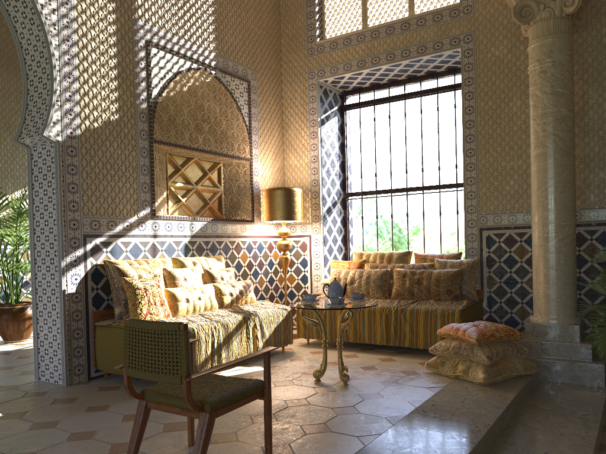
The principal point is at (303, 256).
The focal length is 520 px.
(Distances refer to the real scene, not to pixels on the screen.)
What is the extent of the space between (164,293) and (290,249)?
3.25 m

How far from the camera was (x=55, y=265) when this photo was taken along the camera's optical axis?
6.70m

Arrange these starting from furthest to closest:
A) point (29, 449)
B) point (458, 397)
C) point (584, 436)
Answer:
point (458, 397), point (584, 436), point (29, 449)

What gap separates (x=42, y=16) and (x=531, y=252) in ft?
25.0

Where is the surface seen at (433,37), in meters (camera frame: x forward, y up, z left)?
(9.03, 3.77, -2.25)

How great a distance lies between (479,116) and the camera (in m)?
8.66

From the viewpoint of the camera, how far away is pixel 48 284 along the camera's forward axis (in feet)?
22.3

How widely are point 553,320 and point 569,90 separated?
10.4 feet

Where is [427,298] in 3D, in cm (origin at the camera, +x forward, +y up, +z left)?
(843, -69, -200)

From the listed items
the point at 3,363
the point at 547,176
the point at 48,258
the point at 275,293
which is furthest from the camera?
the point at 275,293

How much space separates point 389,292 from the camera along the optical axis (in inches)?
353

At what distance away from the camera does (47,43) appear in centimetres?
651

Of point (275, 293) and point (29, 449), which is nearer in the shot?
point (29, 449)

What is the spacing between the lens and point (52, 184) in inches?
263

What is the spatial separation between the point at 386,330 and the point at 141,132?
4767mm

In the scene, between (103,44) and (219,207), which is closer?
(103,44)

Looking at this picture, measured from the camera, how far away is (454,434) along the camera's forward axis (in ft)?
15.3

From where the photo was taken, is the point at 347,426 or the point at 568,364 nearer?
the point at 347,426

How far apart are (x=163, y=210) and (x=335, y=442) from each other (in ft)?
16.6

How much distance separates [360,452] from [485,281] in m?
5.21

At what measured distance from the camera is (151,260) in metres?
7.65

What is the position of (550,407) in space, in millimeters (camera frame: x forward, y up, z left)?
(5928, -1708, -2795)

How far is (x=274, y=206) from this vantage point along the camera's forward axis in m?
9.56
